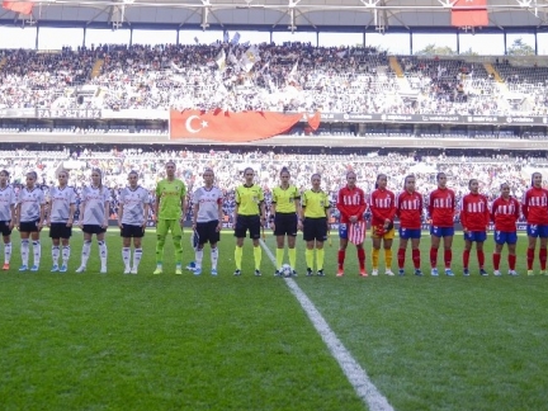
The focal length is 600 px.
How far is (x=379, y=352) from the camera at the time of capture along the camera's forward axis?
5490 mm

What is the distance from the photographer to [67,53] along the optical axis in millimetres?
41328

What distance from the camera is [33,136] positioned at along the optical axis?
3529 cm

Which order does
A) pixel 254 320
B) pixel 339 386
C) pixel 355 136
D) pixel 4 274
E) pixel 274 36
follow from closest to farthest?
1. pixel 339 386
2. pixel 254 320
3. pixel 4 274
4. pixel 355 136
5. pixel 274 36

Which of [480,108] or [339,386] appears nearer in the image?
[339,386]

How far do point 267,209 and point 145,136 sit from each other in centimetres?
983

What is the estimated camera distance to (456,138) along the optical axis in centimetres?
3666

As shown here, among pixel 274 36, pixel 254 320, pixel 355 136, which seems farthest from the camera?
pixel 274 36

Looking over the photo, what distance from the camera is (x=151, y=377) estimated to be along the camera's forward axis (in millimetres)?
4569

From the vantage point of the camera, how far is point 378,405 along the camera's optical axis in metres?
4.12

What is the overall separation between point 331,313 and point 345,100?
31868mm

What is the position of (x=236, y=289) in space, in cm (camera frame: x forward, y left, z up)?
(900, 56, -124)

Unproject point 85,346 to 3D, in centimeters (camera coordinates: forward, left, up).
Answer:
(541, 168, -126)

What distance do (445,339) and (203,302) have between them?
311cm

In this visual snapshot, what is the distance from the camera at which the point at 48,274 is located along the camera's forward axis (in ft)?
33.7

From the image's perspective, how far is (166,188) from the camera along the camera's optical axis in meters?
10.7

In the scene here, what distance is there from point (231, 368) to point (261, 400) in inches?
29.4

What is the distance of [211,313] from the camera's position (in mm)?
7046

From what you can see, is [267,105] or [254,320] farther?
[267,105]

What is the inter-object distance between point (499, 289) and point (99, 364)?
6.74 meters

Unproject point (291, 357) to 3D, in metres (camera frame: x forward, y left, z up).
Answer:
(5.25, -0.14, -1.29)

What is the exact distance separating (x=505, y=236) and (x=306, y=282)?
427 cm

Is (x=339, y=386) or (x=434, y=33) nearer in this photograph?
(x=339, y=386)
